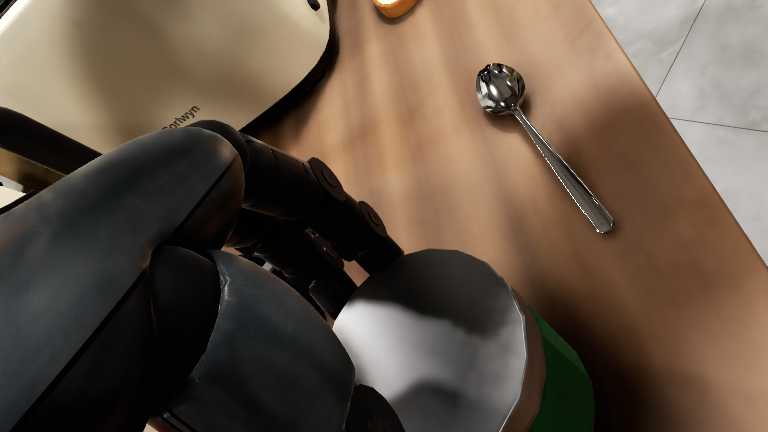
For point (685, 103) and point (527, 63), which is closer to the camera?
point (527, 63)

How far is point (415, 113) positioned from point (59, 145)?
0.23 metres

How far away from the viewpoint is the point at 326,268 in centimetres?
19.8

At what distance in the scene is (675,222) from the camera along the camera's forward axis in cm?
25.0

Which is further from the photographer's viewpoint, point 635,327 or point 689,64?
point 689,64

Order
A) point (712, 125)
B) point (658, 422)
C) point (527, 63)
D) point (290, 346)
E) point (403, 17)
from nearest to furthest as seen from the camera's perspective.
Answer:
point (290, 346) < point (658, 422) < point (527, 63) < point (403, 17) < point (712, 125)

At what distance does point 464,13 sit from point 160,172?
1.138ft

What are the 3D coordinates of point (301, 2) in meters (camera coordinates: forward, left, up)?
(0.448, 0.066, 0.172)

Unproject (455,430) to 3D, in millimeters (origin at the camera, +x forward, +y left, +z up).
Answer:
(154, -20, -59)

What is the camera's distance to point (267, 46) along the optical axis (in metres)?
0.43

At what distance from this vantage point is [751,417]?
0.667 feet

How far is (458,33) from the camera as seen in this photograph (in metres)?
0.40

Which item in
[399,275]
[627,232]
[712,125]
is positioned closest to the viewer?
[399,275]

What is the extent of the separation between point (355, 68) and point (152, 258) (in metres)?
0.39

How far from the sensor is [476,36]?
38.3 cm

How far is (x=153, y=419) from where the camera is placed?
8.4 centimetres

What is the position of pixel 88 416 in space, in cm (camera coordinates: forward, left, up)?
(6.2, 3.3, -2.2)

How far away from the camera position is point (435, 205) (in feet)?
1.11

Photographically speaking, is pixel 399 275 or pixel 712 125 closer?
pixel 399 275

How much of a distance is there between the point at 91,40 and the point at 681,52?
130.8 centimetres

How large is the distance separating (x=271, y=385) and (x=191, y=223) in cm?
3.1

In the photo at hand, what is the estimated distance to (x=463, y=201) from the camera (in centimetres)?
32.7

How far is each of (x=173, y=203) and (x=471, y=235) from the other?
23.5 cm
